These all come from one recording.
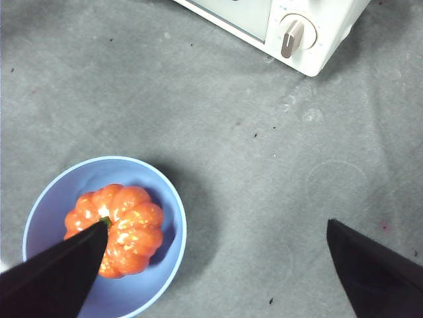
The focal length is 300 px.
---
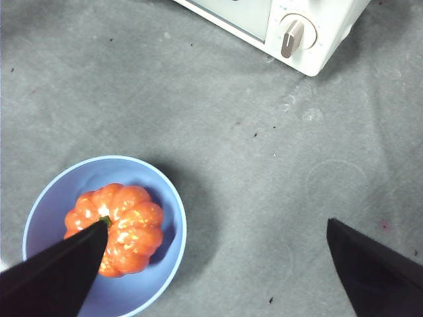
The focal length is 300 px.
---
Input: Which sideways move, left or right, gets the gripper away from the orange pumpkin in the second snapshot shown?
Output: right
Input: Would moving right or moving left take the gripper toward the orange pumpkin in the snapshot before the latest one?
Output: left
